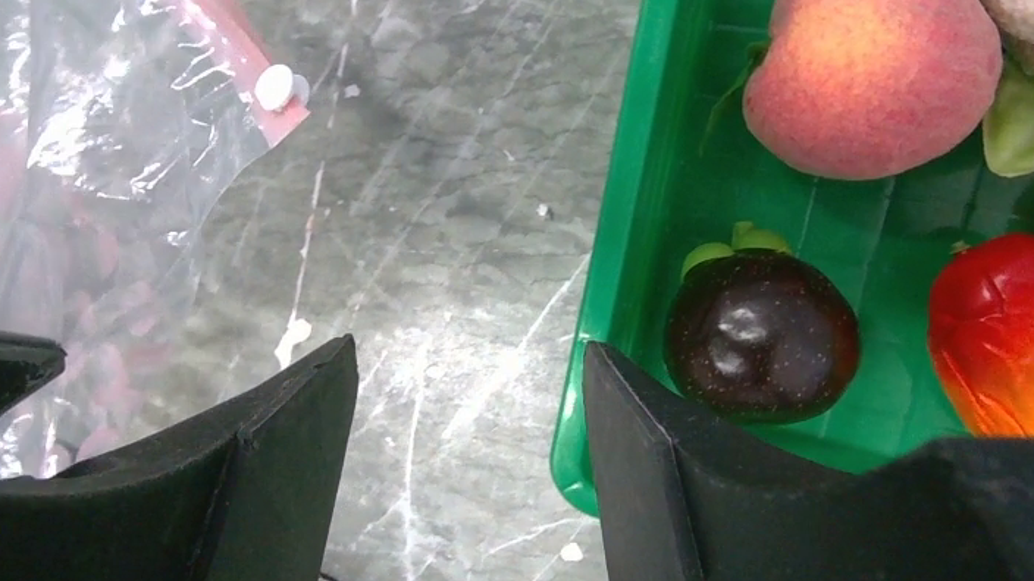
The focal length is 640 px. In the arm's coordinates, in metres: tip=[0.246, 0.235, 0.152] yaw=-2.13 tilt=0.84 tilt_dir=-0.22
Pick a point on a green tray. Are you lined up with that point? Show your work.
Green tray: at (874, 231)
Spot straight below the gripper: (596, 287)
Offset right in the picture ≈ 0.108 m
Offset up in the picture ≈ 0.026 m
Picture right, in the arm's axes = (cos(yaw), sin(yaw)) = (cos(-2.13), sin(-2.13)) = (-0.531, -0.848)
Picture up, in the arm's axes = (-sin(yaw), cos(yaw)) = (0.848, -0.531)
Move = offset right × picture right + offset up × picture up = 0.108 × (-0.531, -0.848) + 0.026 × (0.848, -0.531) = (-0.035, -0.105) m
Target = tip + move = (0.246, 0.235) + (-0.035, -0.105) = (0.211, 0.130) m
Length of the move = √((-0.035)² + (-0.105)²) = 0.111 m
Lined up (within 0.02 m)? 0.111 ≥ 0.02, so no
